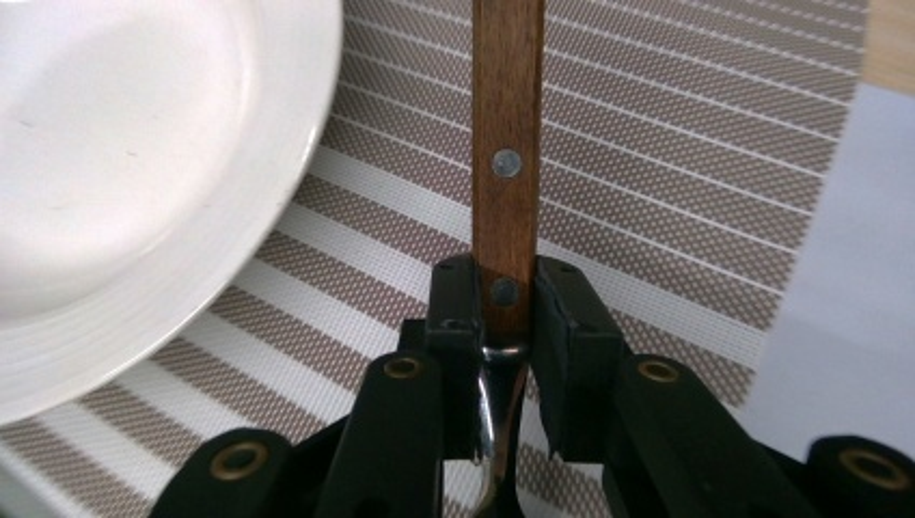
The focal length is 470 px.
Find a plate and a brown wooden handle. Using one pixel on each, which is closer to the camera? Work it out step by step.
Plate: pixel (167, 93), depth ≈ 17.4 cm
Brown wooden handle: pixel (506, 80), depth ≈ 8.0 cm
Comparison: 8.0 < 17.4
Answer: brown wooden handle
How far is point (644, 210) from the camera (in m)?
0.145
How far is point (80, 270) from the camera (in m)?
0.155
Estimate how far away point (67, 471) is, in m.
0.150
